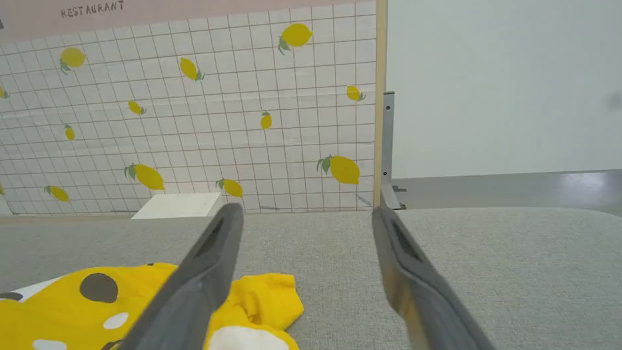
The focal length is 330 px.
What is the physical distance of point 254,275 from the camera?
325mm

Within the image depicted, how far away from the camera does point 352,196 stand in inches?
37.29

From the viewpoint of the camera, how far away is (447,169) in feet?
3.566

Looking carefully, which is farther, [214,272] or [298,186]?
[298,186]

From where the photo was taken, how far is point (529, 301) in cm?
27.7

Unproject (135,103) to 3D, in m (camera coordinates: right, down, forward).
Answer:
(-0.476, -0.195, 0.865)

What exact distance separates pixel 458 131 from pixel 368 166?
34.1cm

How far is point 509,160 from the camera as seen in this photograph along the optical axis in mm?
1060

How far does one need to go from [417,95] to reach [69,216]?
46.81 inches

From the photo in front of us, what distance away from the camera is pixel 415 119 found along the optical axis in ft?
3.345

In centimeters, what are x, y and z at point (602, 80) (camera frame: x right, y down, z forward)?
(82.2, -26.7, 93.8)

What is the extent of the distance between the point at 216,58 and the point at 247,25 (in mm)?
112

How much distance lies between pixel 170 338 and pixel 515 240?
0.388 meters

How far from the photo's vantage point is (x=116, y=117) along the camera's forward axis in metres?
0.887

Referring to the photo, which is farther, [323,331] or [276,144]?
[276,144]

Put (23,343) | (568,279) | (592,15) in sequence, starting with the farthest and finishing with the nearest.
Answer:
(592,15), (568,279), (23,343)

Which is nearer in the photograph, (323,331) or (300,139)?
(323,331)

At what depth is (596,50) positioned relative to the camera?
90.6cm

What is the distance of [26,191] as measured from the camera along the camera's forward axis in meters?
1.017

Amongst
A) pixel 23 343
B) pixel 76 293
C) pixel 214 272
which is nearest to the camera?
pixel 214 272

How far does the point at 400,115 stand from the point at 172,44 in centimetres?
66.9

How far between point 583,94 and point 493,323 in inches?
39.76

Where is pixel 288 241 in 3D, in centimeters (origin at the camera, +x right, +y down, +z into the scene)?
(-2.6, 7.7, 37.8)
